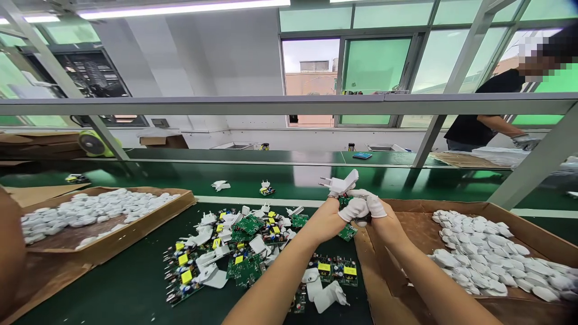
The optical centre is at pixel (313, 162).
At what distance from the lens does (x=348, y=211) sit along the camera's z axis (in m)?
0.178

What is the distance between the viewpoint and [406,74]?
6.169ft

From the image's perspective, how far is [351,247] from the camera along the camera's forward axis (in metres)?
0.340

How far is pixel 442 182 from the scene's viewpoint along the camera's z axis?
5.094ft

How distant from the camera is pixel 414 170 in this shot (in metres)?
0.897

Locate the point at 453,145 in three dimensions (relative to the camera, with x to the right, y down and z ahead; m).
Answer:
(1.384, -0.220, 1.403)

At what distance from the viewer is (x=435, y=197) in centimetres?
186.2

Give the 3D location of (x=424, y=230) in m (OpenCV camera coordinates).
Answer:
(0.310, 0.251, 0.395)

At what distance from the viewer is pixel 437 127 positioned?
29.11 inches

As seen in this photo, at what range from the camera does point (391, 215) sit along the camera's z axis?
19.5cm

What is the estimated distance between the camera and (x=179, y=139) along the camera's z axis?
262.3 cm

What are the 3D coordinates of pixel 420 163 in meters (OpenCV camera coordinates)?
(0.650, 0.009, 0.866)
